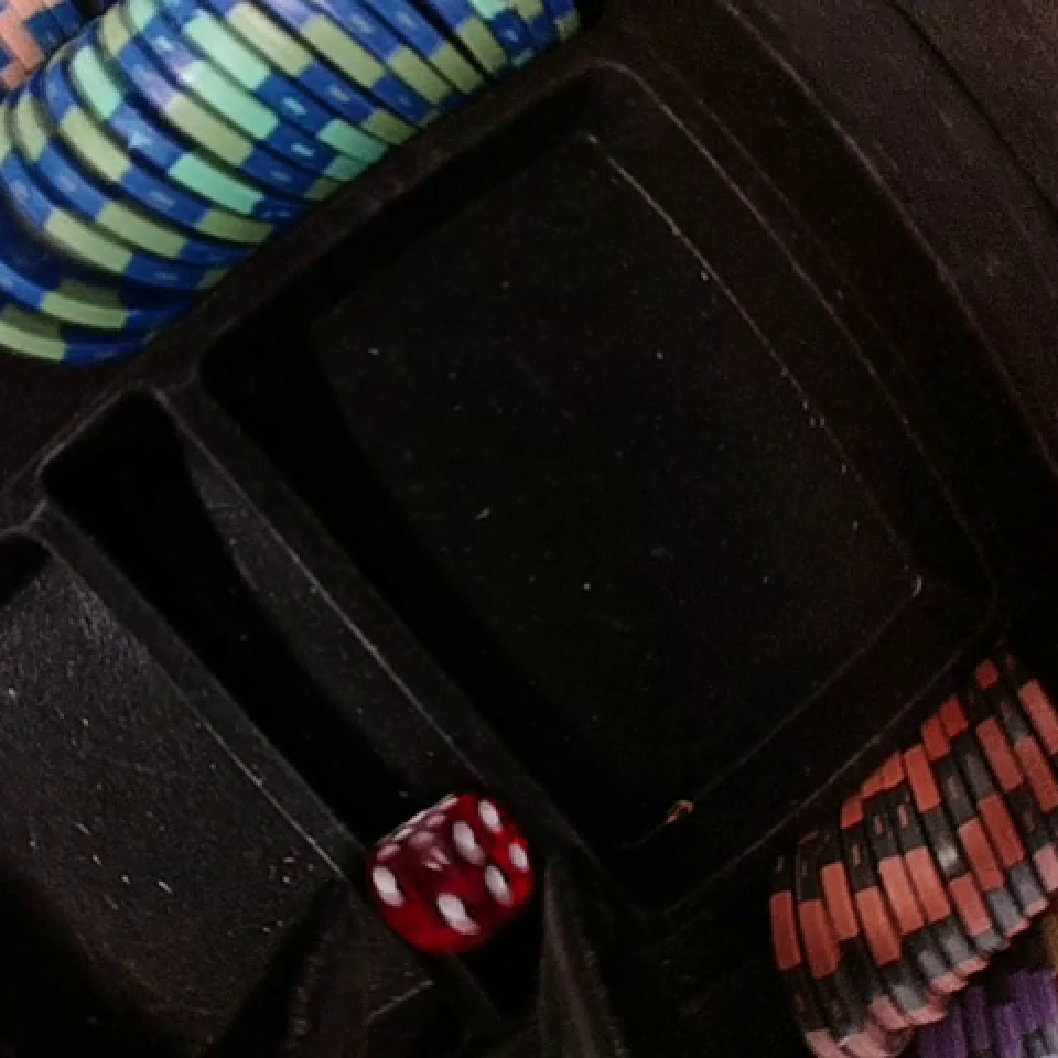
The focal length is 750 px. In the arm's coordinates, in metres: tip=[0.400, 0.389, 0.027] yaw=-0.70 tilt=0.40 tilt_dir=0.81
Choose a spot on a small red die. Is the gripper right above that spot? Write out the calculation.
Small red die: pixel (450, 876)
Going straight down, the gripper lands at: (452, 909)
Error right in the image ≈ 0.000 m
Error up in the image ≈ 0.009 m
Image right, in the arm's axes = (cos(yaw), sin(yaw)) = (cos(-0.70), sin(-0.70)) = (0.765, -0.644)
Image up, in the arm's axes = (-sin(yaw), cos(yaw)) = (0.644, 0.765)
Move = error right * image right + error up * image up = 0.000 * (0.765, -0.644) + 0.009 * (0.644, 0.765) = (0.006, 0.007) m
New position = tip + move = (0.400, 0.389) + (0.006, 0.007) = (0.406, 0.396) m
Length of the move = sqrt(0.006^2 + 0.007^2) = 0.009 m
Lined up (within 0.02 m)? 0.009 < 0.02, so yes
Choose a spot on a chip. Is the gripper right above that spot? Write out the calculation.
Chip: pixel (9, 258)
Going straight down, the gripper lands at: (452, 909)
Error right in the image ≈ -0.047 m
Error up in the image ≈ 0.084 m
Image right, in the arm's axes = (cos(yaw), sin(yaw)) = (cos(-0.70), sin(-0.70)) = (0.765, -0.644)
Image up, in the arm's axes = (-sin(yaw), cos(yaw)) = (0.644, 0.765)
Move = error right * image right + error up * image up = -0.047 * (0.765, -0.644) + 0.084 * (0.644, 0.765) = (0.018, 0.095) m
New position = tip + move = (0.400, 0.389) + (0.018, 0.095) = (0.418, 0.484) m
Length of the move = sqrt(0.018^2 + 0.095^2) = 0.097 m
Lined up (within 0.02 m)? 0.097 >= 0.02, so no
